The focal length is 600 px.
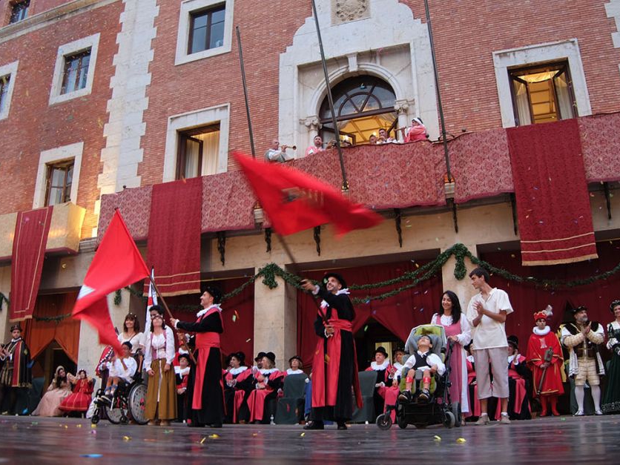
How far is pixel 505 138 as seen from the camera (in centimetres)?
1110

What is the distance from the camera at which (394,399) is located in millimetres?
9582

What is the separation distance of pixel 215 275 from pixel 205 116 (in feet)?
13.2

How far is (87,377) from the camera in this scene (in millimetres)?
13277

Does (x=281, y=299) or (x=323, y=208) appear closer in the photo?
(x=323, y=208)

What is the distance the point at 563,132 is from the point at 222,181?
6781 millimetres

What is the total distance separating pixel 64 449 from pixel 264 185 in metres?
4.19

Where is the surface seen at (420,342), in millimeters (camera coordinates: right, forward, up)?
(1353, 7359, -1341)

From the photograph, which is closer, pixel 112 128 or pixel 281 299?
pixel 281 299

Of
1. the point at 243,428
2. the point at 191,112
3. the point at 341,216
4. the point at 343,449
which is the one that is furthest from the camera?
the point at 191,112

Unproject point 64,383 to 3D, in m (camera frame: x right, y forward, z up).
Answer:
(-5.64, 13.71, -3.46)

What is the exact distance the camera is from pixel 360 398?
23.4 feet

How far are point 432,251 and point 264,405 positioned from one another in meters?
4.36

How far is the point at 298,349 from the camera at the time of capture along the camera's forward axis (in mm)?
12756

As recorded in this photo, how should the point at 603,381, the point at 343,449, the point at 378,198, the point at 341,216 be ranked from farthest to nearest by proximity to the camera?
1. the point at 378,198
2. the point at 603,381
3. the point at 341,216
4. the point at 343,449

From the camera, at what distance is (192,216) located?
12993 mm

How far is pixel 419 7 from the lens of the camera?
13533mm

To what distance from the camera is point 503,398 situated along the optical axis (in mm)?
7240

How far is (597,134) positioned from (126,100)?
11.3 meters

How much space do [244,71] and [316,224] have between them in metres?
7.74

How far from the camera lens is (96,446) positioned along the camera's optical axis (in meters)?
2.95

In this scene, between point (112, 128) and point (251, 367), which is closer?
point (251, 367)

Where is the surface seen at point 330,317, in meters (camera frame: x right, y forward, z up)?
(0.24, 7.04, -1.00)
